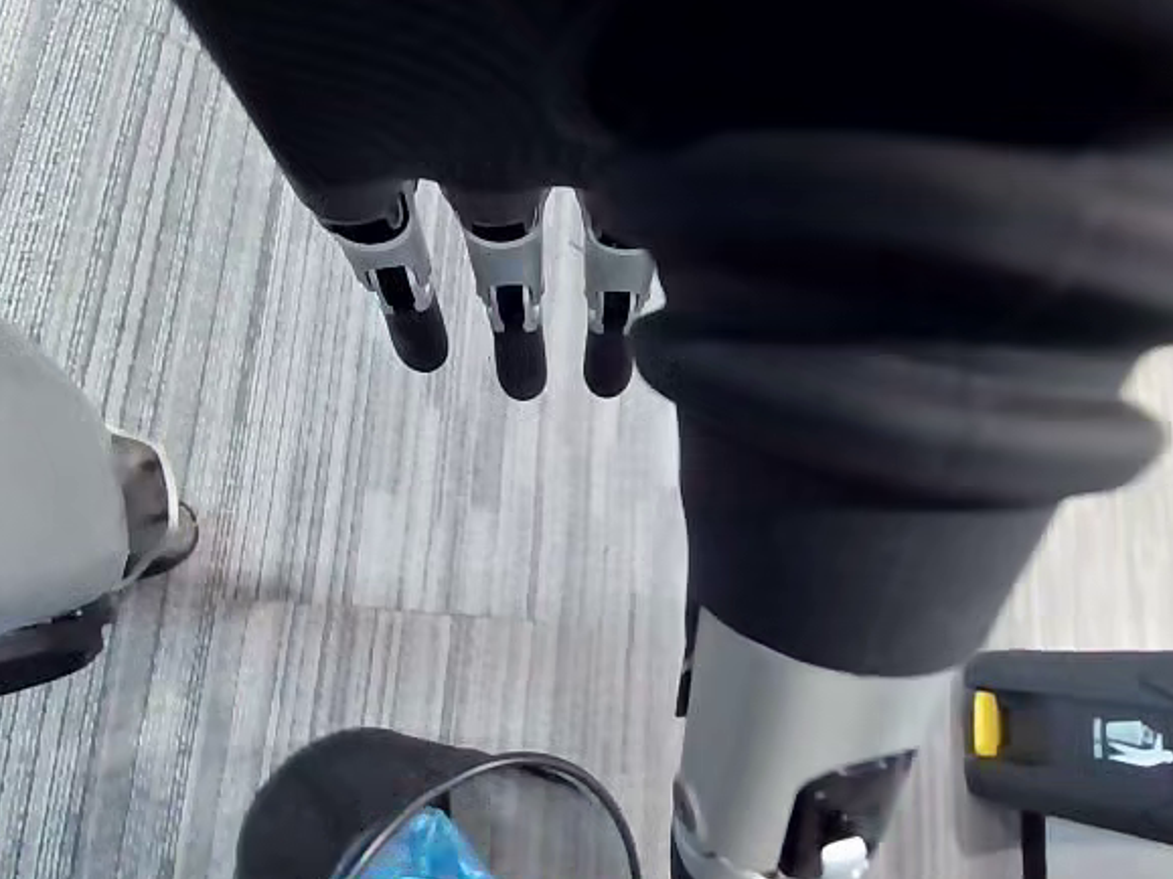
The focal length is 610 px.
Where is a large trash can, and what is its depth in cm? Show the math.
Position in the image: (1143, 746)
Edge pixels: (1116, 653), (1116, 829)
Apparent span = 829 - 653 = 176 px
True span ≈ 29.1 cm
Depth = focal length × true span / apparent span = 610 × 29.1 / 176 = 100.9 cm
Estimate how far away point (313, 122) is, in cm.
7.2
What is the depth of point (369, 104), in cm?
6.7
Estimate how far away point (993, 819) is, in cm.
114.9
